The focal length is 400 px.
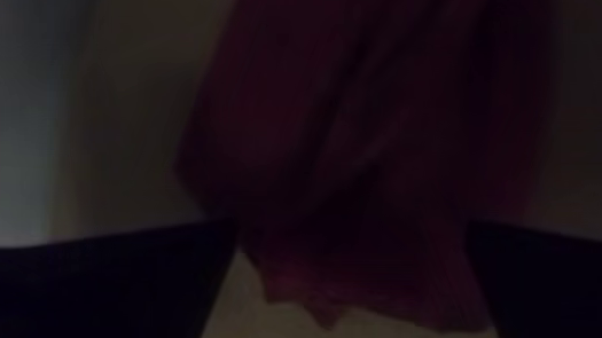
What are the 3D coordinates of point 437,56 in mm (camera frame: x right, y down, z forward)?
(56, -46, 151)

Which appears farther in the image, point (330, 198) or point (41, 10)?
point (41, 10)

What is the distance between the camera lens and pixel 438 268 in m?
0.154

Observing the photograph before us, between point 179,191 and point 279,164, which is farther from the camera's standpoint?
point 179,191

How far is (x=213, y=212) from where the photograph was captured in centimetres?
23.3

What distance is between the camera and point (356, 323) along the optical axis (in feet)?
0.636

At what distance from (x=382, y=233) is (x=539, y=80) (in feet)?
0.311

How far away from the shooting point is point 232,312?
0.246m

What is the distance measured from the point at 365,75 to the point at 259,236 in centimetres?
10.1

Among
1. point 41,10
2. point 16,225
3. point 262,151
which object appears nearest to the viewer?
point 262,151

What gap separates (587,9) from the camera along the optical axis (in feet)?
0.419

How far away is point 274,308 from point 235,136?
0.339 ft

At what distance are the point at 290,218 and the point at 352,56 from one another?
86mm

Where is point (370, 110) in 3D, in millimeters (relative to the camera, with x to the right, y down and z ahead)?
(30, -25, 167)

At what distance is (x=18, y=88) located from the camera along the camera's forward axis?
457 mm

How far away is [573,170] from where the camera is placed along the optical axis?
0.135 metres

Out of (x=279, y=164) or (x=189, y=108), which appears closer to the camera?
(x=279, y=164)

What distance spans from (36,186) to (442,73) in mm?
619

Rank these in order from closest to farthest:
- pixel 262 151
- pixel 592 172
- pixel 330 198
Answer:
1. pixel 592 172
2. pixel 330 198
3. pixel 262 151

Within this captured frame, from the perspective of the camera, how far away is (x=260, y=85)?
0.721ft

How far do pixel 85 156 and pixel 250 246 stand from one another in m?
0.268

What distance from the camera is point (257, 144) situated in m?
0.217

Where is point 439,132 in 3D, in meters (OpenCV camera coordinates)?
(0.058, -0.015, 0.158)
